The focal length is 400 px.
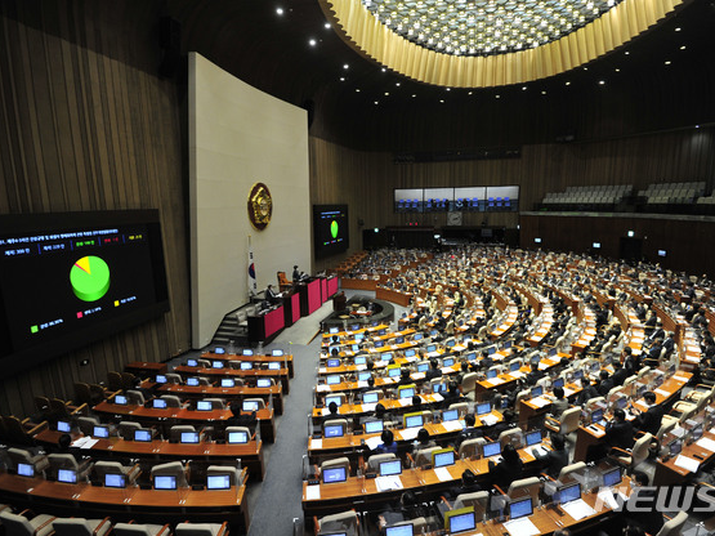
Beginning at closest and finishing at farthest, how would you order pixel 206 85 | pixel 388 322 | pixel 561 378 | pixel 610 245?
pixel 561 378 → pixel 206 85 → pixel 388 322 → pixel 610 245

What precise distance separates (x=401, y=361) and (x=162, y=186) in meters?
9.88

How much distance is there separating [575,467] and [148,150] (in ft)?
46.4

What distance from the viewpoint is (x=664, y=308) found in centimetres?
1422

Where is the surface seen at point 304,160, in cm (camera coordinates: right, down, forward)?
(-299, -617, 2310)

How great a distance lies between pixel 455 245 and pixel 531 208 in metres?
7.12

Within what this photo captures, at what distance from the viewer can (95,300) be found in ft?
37.4

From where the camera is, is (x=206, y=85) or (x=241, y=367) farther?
(x=206, y=85)

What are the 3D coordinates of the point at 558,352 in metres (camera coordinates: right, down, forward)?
(5.84, 2.45, 11.33)

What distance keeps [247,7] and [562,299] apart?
56.8ft

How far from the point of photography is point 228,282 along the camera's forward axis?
17.1 metres

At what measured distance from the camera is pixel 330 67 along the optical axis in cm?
2190

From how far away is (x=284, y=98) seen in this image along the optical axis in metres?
21.3

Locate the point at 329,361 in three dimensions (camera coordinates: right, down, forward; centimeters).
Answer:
(-79, 265, 1138)

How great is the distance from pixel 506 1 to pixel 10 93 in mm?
19606

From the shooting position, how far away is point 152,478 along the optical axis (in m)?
6.26

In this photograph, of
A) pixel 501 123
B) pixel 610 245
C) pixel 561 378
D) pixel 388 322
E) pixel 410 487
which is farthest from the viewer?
pixel 501 123

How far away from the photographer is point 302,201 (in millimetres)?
23134

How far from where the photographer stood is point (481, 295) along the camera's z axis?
19.1 m

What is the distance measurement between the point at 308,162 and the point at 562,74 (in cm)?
1577

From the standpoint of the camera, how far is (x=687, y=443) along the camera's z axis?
250 inches

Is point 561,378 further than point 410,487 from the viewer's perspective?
Yes

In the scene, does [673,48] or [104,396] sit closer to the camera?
[104,396]
